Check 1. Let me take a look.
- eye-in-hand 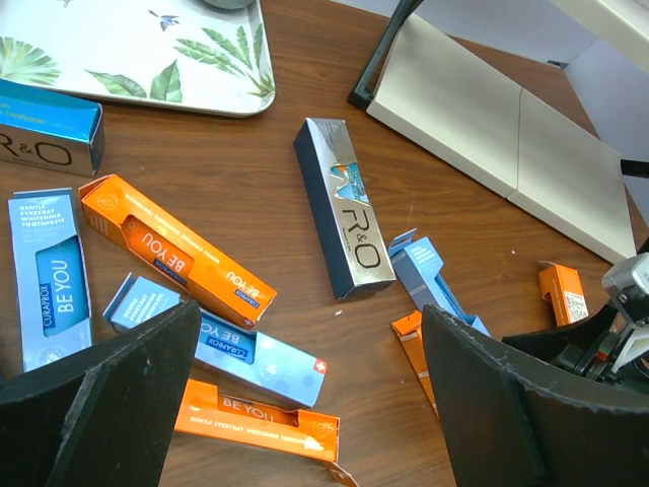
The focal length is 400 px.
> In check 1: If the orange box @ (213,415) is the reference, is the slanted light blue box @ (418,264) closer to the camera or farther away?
farther
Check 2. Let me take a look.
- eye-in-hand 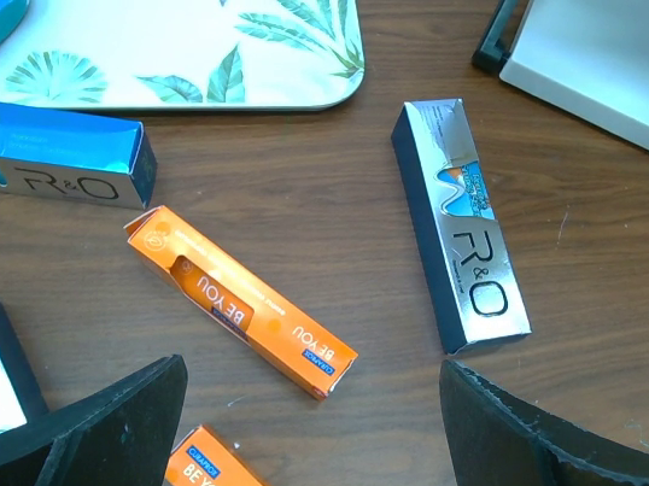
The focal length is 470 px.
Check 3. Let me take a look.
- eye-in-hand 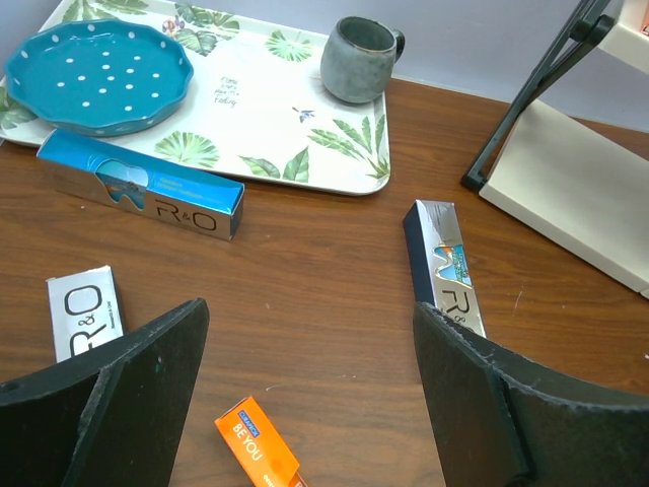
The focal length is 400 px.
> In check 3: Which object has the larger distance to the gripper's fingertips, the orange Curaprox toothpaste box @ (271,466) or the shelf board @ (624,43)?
shelf board
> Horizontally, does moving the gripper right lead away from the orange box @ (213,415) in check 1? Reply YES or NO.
YES
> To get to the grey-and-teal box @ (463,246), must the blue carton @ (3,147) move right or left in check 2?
right
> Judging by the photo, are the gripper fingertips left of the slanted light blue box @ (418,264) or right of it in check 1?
left
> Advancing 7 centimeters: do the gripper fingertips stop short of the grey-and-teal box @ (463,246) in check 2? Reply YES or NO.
YES
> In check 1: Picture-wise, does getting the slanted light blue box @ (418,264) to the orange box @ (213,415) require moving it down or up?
down
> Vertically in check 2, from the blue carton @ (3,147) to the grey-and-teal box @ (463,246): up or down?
down
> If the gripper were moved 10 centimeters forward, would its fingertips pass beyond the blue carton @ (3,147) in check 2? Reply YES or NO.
NO
